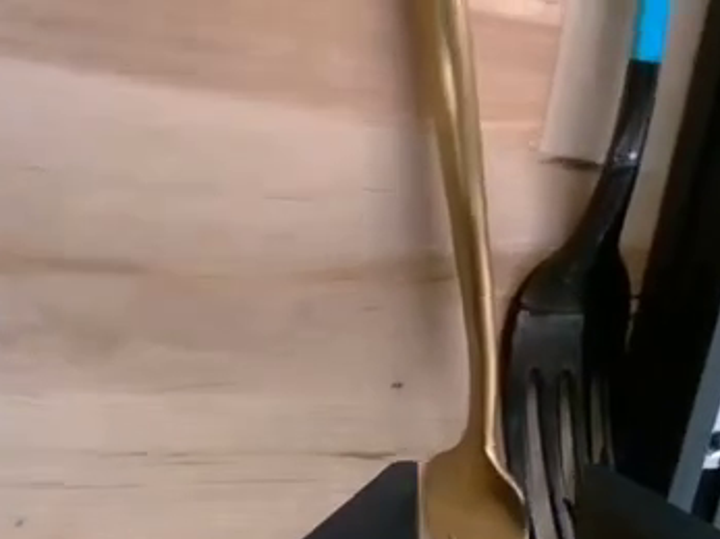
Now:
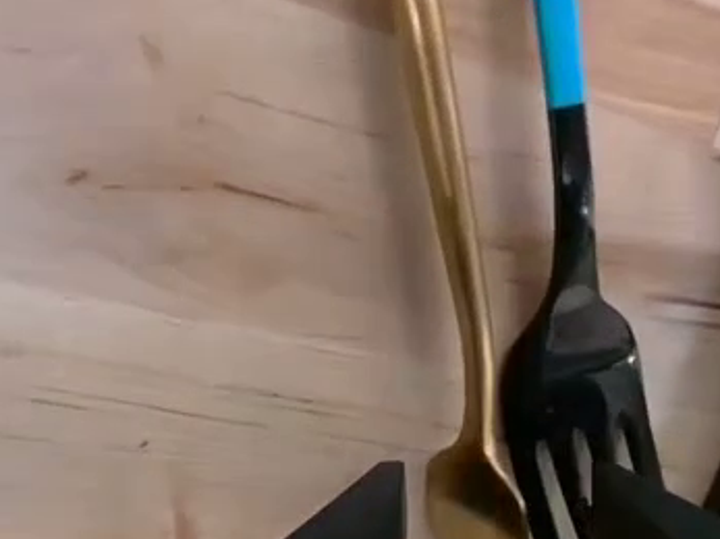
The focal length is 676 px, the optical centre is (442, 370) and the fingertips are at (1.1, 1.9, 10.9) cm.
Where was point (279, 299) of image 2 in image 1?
[130, 362]
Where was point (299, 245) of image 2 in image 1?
[139, 307]
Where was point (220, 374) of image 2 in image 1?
[89, 442]
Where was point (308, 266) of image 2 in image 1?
[153, 325]
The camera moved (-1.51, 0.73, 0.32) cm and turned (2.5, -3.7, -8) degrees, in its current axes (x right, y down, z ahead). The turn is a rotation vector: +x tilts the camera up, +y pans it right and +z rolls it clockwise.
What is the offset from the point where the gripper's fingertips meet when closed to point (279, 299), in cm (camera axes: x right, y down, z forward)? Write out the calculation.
Same point in image 1: (130, 362)
Lens distortion: small
With the camera's turn undone = (130, 362) rotated by (-2.5, 3.7, 8) degrees = (184, 352)
Shift in x = 184 - 279 = -95 px
Pixels from centre = 184 - 442 = -258 px
Depth = (focal length × move right - pixels from centre × move ahead) / shift = (676 × (-1.51) - (-258) × 0.32) / (-95) = (-1020.76 - (-82.56)) / (-95) = -938.2 / (-95) = 9.9 cm
Right of the camera = (x - centre x) × depth / focal length = (279 - 442) × 9.9 / 676 = -2.4 cm
Down from the camera = (y - centre y) × depth / focal length = (299 - 370) × 9.9 / 676 = -1.0 cm
Offset = (right, down, depth) - fingertips = (-2.4, -1.0, 9.9) - (1.1, 1.9, 10.9) = (-3.5, -2.9, -1.0) cm
Between the fingers? no
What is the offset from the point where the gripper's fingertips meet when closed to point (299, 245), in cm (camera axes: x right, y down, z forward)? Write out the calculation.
Same point in image 1: (139, 307)
Lens distortion: small
With the camera's turn undone = (139, 307) rotated by (-2.5, 3.7, 8) degrees = (200, 301)
Shift in x = 200 - 299 = -99 px
Pixels from centre = 200 - 442 = -242 px
Depth = (focal length × move right - pixels from centre × move ahead) / shift = (676 × (-1.51) - (-242) × 0.32) / (-99) = (-1020.76 - (-77.44)) / (-99) = -943.32 / (-99) = 9.5 cm
Right of the camera = (x - centre x) × depth / focal length = (299 - 442) × 9.5 / 676 = -2.0 cm
Down from the camera = (y - centre y) × depth / focal length = (245 - 370) × 9.5 / 676 = -1.8 cm
Offset = (right, down, depth) - fingertips = (-2.0, -1.8, 9.5) - (1.1, 1.9, 10.9) = (-3.1, -3.7, -1.4) cm
Between the fingers? no
